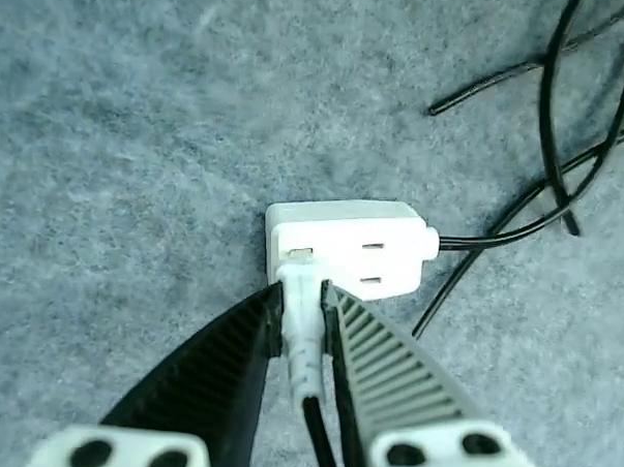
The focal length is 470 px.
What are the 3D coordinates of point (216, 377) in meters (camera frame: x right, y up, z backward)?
(-0.019, -0.029, -0.095)

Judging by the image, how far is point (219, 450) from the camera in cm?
7.9

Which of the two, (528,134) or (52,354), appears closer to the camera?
(52,354)

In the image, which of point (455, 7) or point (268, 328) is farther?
point (455, 7)

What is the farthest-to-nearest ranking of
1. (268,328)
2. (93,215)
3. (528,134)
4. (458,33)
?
(528,134) > (458,33) > (93,215) > (268,328)

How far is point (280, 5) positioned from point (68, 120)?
6.8cm

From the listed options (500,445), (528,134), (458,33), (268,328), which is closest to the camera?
(500,445)

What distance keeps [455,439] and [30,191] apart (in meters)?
0.124

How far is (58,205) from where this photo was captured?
0.134 m

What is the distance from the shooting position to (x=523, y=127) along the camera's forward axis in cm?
17.8

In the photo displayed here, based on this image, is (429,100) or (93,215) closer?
(93,215)

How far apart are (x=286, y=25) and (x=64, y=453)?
4.76 inches

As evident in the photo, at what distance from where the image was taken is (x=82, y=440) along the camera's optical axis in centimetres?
7.5

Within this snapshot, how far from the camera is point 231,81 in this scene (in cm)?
13.9

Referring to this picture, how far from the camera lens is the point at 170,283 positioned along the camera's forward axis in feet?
0.497

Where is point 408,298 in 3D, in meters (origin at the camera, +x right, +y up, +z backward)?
(0.038, -0.025, -0.184)

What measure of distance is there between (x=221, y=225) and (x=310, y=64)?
58 mm

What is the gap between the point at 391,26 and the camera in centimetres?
15.0

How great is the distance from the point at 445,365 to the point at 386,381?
11.9 cm

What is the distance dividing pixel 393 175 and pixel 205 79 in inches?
2.80

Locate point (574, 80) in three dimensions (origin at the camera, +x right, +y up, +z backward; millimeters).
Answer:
(100, 59, -179)

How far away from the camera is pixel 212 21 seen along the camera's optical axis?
13.3 cm

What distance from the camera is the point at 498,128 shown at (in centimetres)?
17.4
